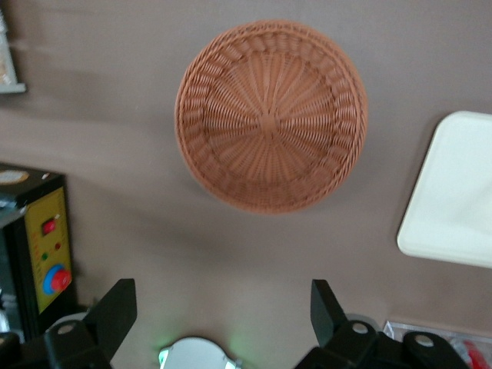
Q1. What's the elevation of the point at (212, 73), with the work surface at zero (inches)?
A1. About 0.9in.

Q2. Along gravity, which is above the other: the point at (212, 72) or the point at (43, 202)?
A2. The point at (43, 202).

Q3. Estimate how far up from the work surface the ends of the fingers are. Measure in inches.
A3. About 15.0in.

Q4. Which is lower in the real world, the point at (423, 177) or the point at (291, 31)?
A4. The point at (423, 177).

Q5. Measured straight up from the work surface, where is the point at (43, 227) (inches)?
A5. About 3.0in.

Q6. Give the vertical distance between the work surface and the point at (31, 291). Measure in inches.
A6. About 4.7in.

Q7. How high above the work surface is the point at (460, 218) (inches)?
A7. About 0.0in.

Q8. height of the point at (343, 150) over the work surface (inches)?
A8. About 1.5in.

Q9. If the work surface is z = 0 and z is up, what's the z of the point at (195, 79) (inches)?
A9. About 1.7in.

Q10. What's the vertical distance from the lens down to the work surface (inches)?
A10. About 20.2in.

